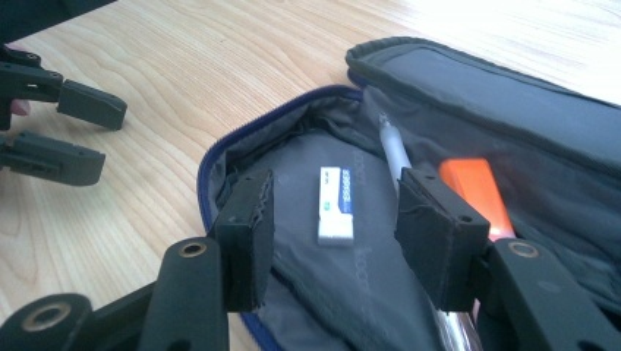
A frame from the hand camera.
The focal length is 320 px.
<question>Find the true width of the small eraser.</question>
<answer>17 mm.</answer>
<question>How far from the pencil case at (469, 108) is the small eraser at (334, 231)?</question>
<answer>99 mm.</answer>
